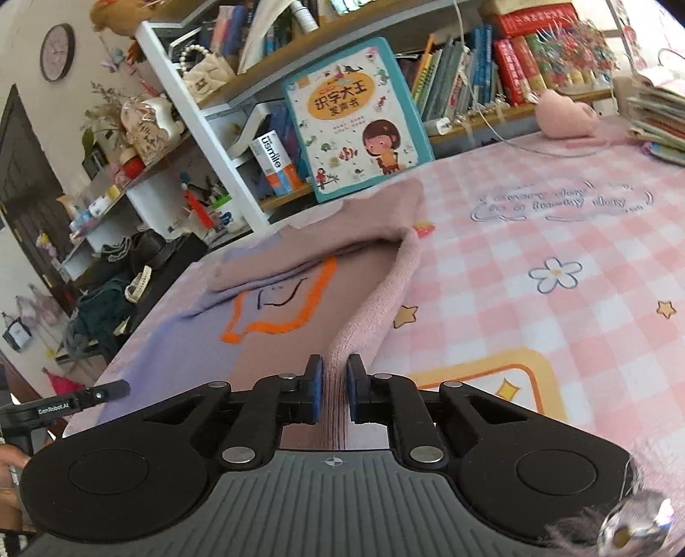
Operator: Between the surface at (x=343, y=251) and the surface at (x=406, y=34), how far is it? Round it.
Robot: Just about 58 centimetres.
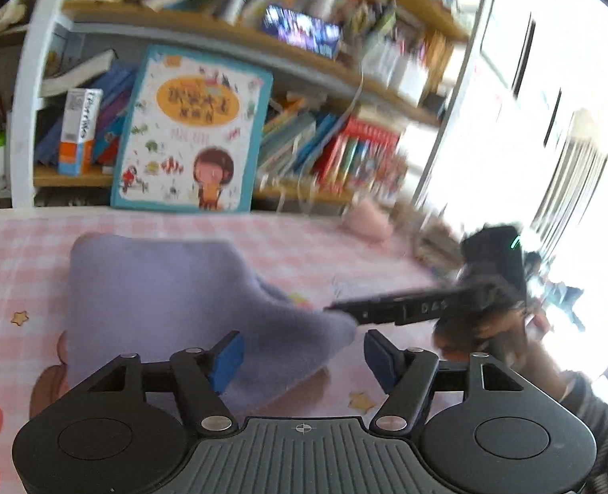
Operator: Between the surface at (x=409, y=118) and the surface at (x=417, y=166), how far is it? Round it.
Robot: Just about 15 centimetres.
